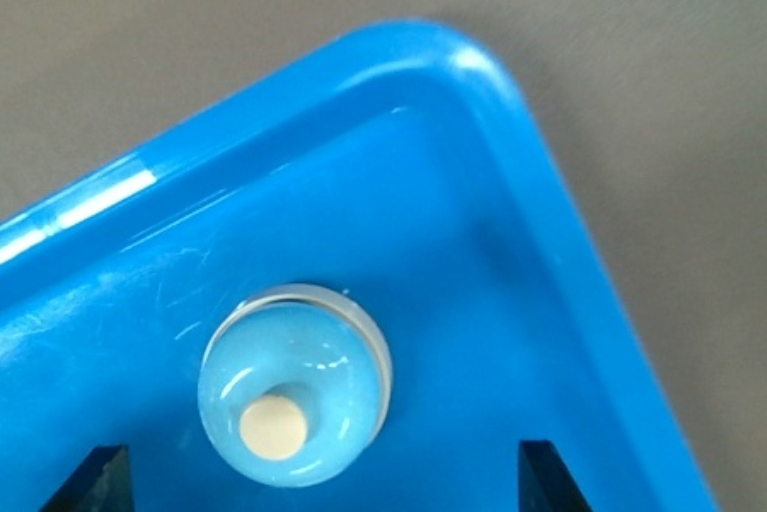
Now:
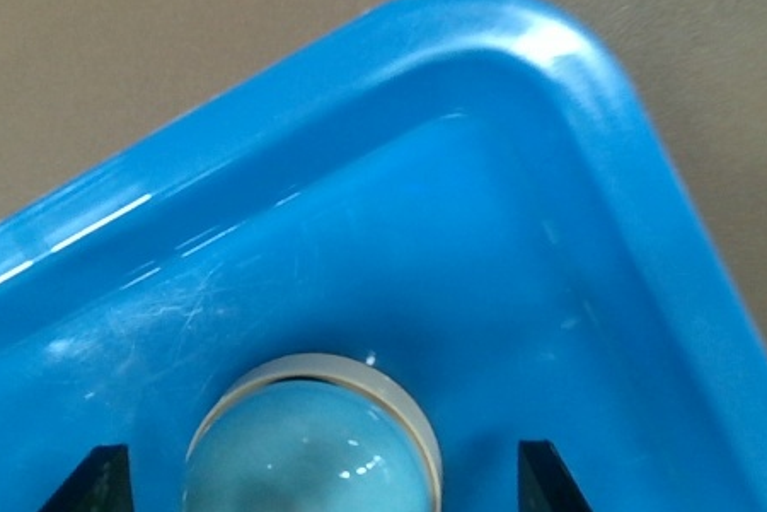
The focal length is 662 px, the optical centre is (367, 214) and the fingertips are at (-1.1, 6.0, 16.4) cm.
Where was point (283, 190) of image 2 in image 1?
[272, 164]
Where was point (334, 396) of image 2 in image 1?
[313, 313]
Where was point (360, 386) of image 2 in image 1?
[332, 308]
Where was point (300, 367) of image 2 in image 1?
[288, 293]
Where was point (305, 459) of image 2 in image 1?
[292, 355]
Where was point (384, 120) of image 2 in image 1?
[349, 114]
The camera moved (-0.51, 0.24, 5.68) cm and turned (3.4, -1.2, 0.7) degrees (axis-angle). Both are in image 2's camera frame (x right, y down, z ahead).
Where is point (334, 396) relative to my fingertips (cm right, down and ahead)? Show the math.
Same point in image 1: (313, 313)
Lens distortion: small
Without the rotation = (313, 313) rotated by (-3.4, 1.2, -0.7) degrees = (328, 354)
Parallax in y = 354 - 396 = -42 px
Pixels from centre = 354 - 214 = 140 px
Depth = (focal length * move down - pixels from centre * move ahead) / parallax = (662 * 0.24 - 140 * 5.68) / (-42) = (158.88 - 795.2) / (-42) = -636.32 / (-42) = 15.2 cm
Right of the camera = (x - centre x) * depth / focal length = (334 - 367) * 15.2 / 662 = -0.8 cm
Down from the camera = (y - centre y) * depth / focal length = (396 - 214) * 15.2 / 662 = 4.2 cm
Offset = (right, down, depth) - fingertips = (-0.8, 4.2, 15.2) - (-1.1, 6.0, 16.4) = (0.3, -1.8, -1.2) cm
Is that point where the fingertips would close? no
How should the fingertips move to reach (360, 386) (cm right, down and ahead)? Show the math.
Same point in image 1: (332, 308)
Lens distortion: small
Without the rotation = (332, 308) rotated by (-3.4, 1.2, -0.7) degrees = (347, 349)
Parallax in y = 349 - 386 = -37 px
Pixels from centre = 349 - 214 = 135 px
Depth = (focal length * move down - pixels from centre * move ahead) / parallax = (662 * 0.24 - 135 * 5.68) / (-37) = (158.88 - 766.8) / (-37) = -607.92 / (-37) = 16.4 cm
Right of the camera = (x - centre x) * depth / focal length = (360 - 367) * 16.4 / 662 = -0.2 cm
Down from the camera = (y - centre y) * depth / focal length = (386 - 214) * 16.4 / 662 = 4.3 cm
Offset = (right, down, depth) - fingertips = (-0.2, 4.3, 16.4) - (-1.1, 6.0, 16.4) = (0.9, -1.7, 0.0) cm
Is that point where the fingertips would close? maybe
